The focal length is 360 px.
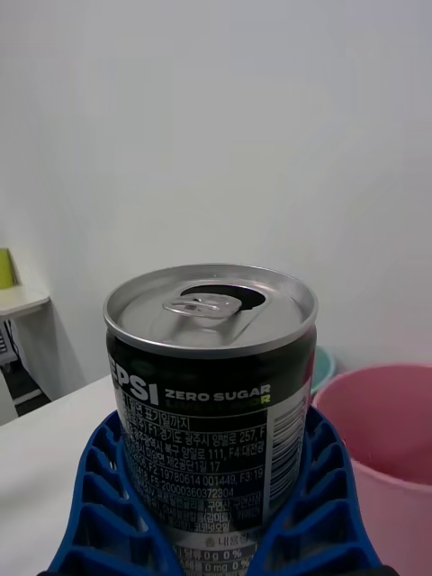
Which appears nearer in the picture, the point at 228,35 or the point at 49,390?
the point at 228,35

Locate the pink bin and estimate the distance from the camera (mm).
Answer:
(383, 450), 379 mm

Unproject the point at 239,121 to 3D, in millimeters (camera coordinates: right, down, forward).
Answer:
(36, -221, 462)

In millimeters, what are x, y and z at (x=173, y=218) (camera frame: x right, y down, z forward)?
(-71, -132, 644)

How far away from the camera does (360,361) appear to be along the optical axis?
0.425 m

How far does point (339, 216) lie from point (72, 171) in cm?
79.5

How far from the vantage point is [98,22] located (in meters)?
0.651

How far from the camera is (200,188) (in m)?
0.562

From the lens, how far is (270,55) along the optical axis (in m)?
0.399

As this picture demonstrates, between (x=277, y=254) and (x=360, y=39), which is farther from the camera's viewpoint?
(x=277, y=254)

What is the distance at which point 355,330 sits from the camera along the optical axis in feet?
1.367

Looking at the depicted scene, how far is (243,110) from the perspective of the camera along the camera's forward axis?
452 mm

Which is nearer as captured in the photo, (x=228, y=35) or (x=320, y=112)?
(x=320, y=112)

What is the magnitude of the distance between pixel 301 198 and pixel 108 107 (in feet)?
1.644

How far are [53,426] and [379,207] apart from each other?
0.762 metres

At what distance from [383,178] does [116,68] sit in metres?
0.552

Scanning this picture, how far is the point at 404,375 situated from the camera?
36.3 centimetres

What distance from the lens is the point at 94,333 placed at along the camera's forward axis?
1211 millimetres
